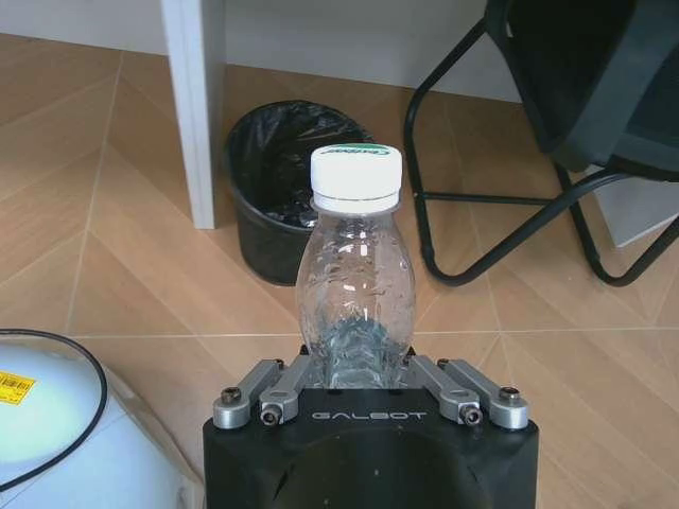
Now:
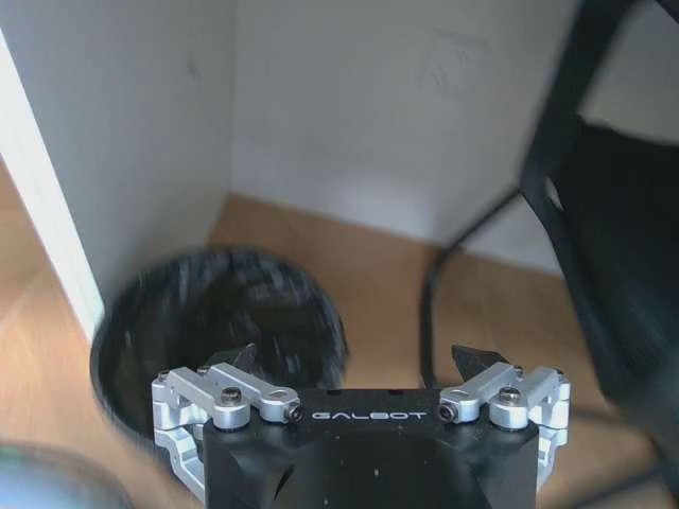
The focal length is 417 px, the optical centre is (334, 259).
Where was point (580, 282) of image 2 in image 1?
[528, 88]
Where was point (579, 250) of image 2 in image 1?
[527, 67]
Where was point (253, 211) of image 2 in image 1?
[251, 79]
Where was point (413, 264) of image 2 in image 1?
[393, 107]
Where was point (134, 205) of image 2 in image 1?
[212, 78]
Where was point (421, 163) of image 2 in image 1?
[394, 14]
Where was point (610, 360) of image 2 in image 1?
[545, 129]
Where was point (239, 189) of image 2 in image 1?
[234, 60]
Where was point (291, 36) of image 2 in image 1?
out of view
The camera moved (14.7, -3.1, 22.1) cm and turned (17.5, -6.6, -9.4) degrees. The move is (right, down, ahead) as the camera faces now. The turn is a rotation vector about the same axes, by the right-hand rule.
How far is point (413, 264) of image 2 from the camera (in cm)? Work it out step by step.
Match in image 1: (393, 107)
Lens distortion: small
With the camera's turn undone = (393, 107) rotated by (-17.5, 6.6, 9.4) degrees = (452, 253)
Shift in x = 452 - 413 = 39 px
Pixels from centre = 452 - 334 = 118 px
Depth = (focal length * move right - pixels from centre * move ahead) / shift = (417 * 14.7 - 118 * 22.1) / 39 = (6129.9 - 2607.8) / 39 = 3522.1 / 39 = 90.3 cm
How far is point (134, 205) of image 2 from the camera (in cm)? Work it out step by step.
Match in image 1: (212, 78)
Lens distortion: small
With the camera's turn undone = (212, 78) rotated by (-17.5, 6.6, 9.4) degrees = (288, 206)
Shift in x = 288 - 134 = 154 px
Pixels from centre = 288 - 334 = -46 px
Depth = (focal length * move right - pixels from centre * move ahead) / shift = (417 * 14.7 - (-46) * 22.1) / 154 = (6129.9 - (-1016.6)) / 154 = 7146.5 / 154 = 46.4 cm
